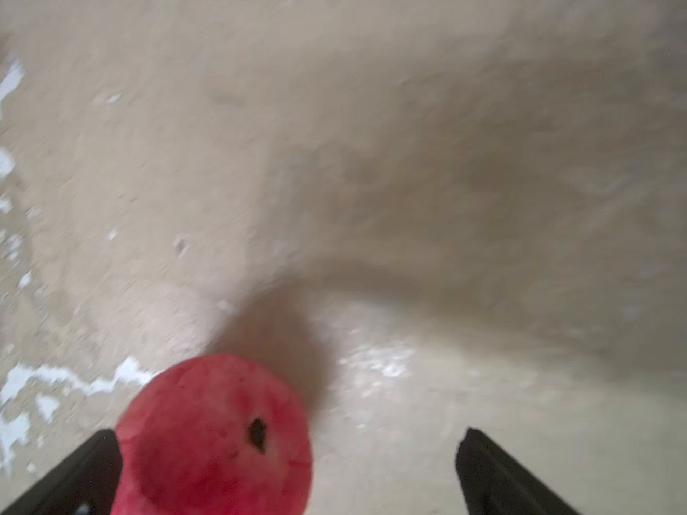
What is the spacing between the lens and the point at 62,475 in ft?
0.220

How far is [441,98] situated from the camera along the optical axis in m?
0.132

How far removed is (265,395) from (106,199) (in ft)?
0.382

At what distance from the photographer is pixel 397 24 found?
130 mm

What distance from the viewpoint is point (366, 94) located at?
0.134m

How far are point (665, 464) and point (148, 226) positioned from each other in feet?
0.717

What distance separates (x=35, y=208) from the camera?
15.9 cm

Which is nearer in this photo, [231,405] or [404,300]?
[231,405]

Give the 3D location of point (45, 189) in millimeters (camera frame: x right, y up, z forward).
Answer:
(-152, 32, 156)

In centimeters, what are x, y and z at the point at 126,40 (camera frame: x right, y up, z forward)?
(-9.6, 9.0, 14.0)

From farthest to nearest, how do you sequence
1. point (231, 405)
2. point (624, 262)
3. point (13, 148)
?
point (13, 148) > point (624, 262) > point (231, 405)

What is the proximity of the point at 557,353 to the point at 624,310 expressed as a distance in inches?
0.96

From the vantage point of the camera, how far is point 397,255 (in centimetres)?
14.2

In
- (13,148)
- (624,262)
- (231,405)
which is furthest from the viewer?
(13,148)

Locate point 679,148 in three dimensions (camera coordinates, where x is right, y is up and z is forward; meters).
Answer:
(0.103, 0.032, 0.128)

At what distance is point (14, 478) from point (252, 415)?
20.3cm

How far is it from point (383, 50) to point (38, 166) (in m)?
0.173

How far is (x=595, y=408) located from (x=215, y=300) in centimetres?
15.2

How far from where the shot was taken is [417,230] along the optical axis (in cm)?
14.0

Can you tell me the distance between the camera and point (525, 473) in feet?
0.278

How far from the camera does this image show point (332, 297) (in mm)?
148

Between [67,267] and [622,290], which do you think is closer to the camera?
[622,290]
